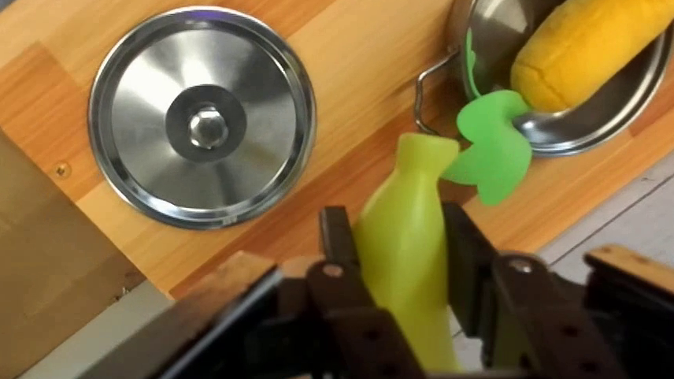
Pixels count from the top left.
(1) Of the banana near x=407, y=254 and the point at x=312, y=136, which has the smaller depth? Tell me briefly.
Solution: The banana near x=407, y=254 sits closer.
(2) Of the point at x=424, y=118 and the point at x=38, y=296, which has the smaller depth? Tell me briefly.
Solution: The point at x=424, y=118 sits closer.
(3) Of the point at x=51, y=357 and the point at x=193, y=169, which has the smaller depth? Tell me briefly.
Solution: The point at x=193, y=169 sits closer.
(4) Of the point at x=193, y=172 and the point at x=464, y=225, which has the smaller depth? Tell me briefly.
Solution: The point at x=464, y=225 sits closer.
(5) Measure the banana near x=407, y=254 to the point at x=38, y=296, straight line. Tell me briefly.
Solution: About 11.6 inches.
